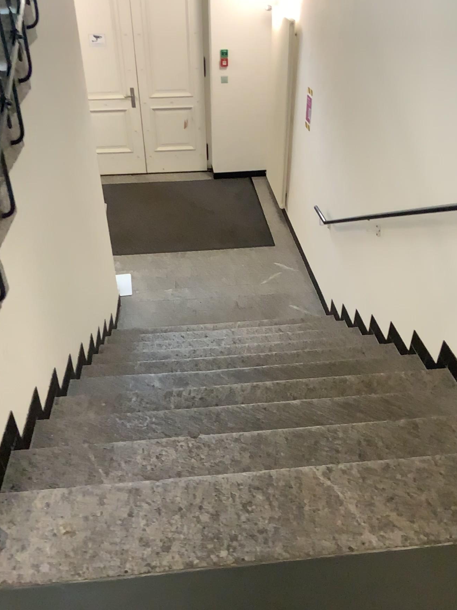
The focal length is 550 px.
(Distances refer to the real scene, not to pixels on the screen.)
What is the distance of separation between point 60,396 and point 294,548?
1.54 meters

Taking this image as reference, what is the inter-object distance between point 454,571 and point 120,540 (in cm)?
89

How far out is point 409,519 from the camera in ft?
5.11

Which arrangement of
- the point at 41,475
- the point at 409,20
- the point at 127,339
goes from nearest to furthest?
the point at 41,475, the point at 409,20, the point at 127,339

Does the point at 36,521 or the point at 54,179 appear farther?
the point at 54,179

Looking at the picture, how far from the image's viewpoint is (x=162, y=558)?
1.47 m

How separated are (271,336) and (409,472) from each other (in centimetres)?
243

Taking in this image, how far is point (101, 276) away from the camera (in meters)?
3.94

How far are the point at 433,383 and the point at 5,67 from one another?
2.25m

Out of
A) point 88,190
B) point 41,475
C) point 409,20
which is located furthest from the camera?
point 88,190

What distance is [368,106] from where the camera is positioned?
368 centimetres

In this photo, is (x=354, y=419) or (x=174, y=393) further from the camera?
(x=174, y=393)

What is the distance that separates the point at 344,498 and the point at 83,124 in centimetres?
303

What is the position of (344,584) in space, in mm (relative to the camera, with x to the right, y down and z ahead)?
(296, 712, 1407)

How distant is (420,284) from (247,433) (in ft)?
4.76

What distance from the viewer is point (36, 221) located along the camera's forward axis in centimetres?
237

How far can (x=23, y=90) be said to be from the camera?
220 centimetres

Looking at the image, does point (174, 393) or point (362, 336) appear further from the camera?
point (362, 336)

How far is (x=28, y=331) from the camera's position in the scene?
2.14 m

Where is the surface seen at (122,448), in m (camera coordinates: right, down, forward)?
(-0.39, 0.53, 2.04)

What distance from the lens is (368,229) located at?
3.79m

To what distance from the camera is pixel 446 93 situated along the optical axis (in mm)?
2618

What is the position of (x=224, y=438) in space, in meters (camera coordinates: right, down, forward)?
(-0.02, 0.51, 2.10)
